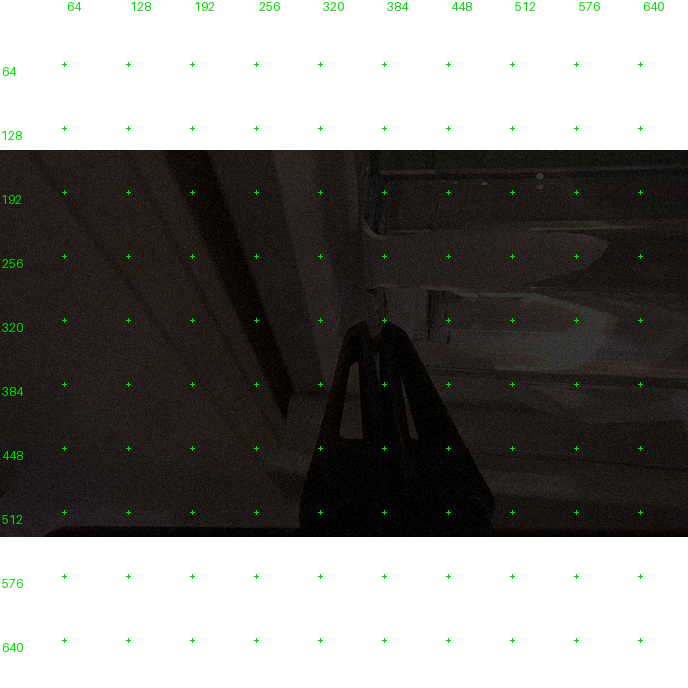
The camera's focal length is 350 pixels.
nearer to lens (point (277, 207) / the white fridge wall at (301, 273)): point (277, 207)
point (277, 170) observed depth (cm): 14.9
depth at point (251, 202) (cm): 15.4
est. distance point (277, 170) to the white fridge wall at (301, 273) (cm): 5.4
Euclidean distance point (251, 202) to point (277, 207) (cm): 1.2
